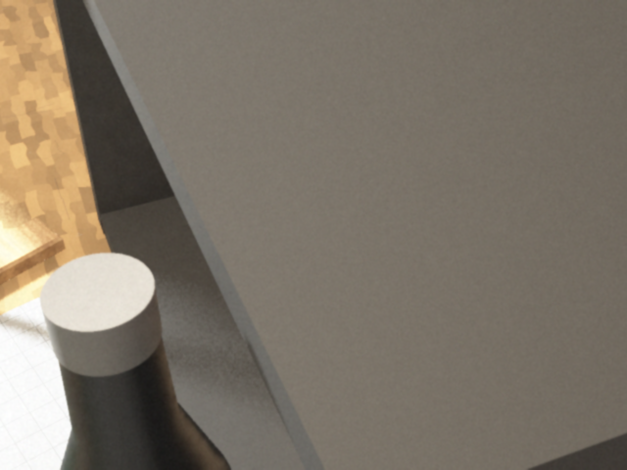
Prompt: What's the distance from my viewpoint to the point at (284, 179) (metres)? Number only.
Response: 0.295

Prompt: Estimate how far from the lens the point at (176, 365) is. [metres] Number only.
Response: 0.532

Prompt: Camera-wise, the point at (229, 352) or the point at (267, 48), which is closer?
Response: point at (267, 48)

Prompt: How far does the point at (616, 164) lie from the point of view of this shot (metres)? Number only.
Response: 0.297

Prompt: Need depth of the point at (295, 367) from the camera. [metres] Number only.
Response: 0.238

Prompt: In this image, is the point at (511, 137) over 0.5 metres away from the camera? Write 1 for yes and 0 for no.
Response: 0

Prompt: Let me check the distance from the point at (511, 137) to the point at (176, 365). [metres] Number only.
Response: 0.279

